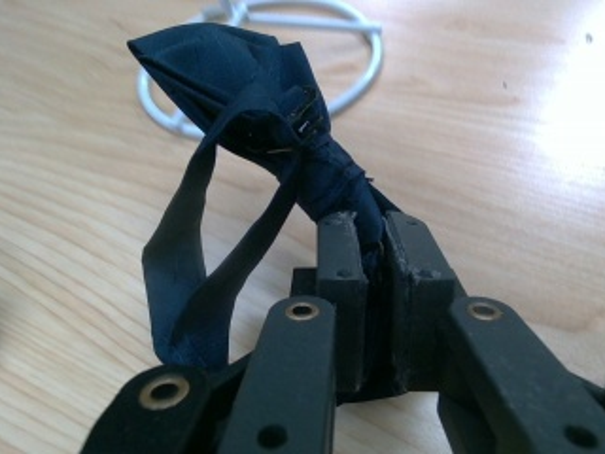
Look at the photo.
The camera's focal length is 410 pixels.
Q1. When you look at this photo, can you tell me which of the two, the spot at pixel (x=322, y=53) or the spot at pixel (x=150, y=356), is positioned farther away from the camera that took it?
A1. The spot at pixel (x=322, y=53).

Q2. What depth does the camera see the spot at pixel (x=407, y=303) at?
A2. 0.077 meters.

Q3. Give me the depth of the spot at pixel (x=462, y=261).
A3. 0.141 meters.

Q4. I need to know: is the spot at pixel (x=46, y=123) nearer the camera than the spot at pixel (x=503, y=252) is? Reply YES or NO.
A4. NO.

